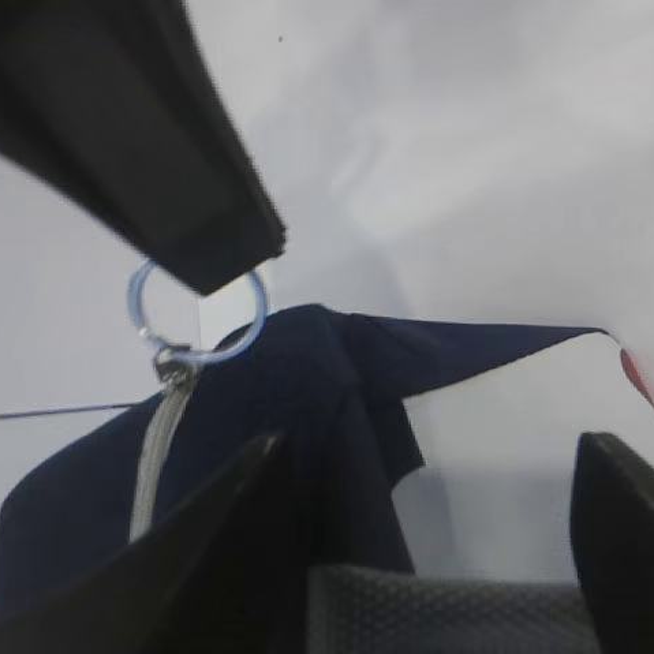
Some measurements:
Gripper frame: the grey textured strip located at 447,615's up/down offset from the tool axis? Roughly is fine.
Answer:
Down by 14 mm
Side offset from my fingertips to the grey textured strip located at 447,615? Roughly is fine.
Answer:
Right by 2 mm
